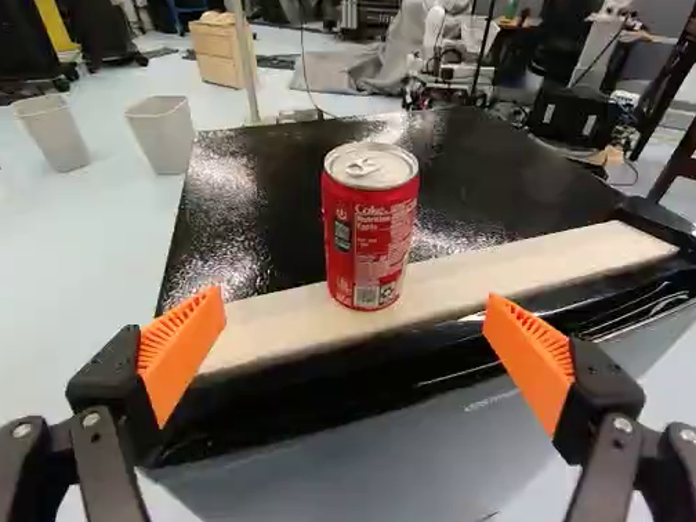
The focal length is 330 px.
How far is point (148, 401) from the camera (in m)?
0.115
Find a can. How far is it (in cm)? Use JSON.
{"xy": [370, 177], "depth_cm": 18.2}
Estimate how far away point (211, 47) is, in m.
3.256
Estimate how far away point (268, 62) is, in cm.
427.4
